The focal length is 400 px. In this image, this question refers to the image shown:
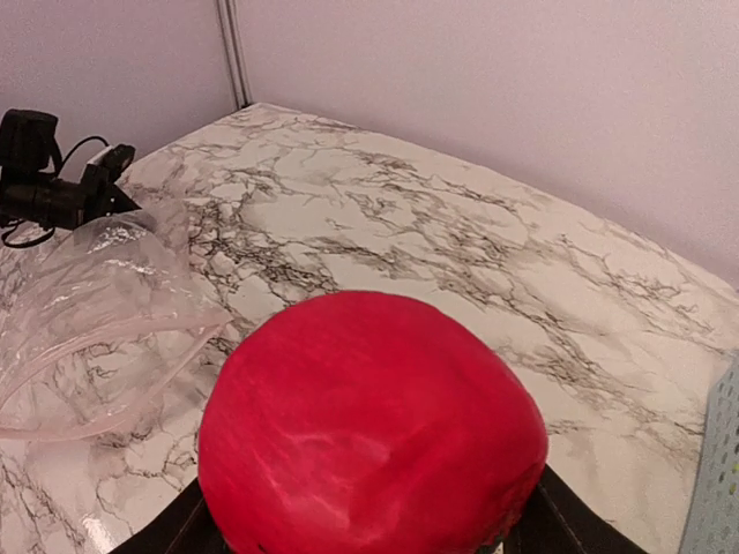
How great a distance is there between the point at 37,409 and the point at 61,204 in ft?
0.739

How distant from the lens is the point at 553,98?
1.307 ft

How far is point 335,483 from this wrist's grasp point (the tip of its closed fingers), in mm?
45

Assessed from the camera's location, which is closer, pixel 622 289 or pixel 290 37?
pixel 622 289

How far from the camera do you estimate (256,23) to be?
65.1 centimetres

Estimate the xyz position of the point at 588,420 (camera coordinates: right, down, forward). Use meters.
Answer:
(0.167, 0.107, 0.245)

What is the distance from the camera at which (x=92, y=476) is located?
9.02 inches

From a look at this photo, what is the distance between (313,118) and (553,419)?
601mm

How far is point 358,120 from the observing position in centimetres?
63.1

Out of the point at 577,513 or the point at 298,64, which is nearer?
the point at 577,513

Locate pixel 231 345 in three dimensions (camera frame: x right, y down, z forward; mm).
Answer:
(-108, 60, 319)

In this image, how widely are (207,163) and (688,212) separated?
659 millimetres

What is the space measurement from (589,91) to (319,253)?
35.0 cm

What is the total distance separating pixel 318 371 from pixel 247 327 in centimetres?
28.1

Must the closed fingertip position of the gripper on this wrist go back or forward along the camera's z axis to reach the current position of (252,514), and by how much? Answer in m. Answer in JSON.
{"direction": "back", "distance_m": 0.038}

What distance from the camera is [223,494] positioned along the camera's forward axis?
0.061 metres

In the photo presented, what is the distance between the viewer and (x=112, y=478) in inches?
9.03

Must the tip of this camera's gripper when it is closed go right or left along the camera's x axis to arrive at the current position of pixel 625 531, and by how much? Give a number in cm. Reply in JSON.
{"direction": "right", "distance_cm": 17.2}

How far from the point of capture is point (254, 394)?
67 mm

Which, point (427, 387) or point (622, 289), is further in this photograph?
point (622, 289)

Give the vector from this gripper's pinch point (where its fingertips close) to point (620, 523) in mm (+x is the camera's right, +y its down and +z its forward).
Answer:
(170, 112, 93)

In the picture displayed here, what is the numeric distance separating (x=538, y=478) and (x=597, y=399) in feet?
0.801

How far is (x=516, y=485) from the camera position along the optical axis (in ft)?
0.204

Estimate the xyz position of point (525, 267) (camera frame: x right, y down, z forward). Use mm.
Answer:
(161, -7, 363)

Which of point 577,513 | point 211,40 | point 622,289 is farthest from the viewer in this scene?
point 211,40

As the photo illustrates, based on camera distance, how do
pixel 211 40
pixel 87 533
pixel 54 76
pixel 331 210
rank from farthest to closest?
1. pixel 211 40
2. pixel 54 76
3. pixel 331 210
4. pixel 87 533

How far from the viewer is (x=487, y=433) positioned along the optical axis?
0.063m
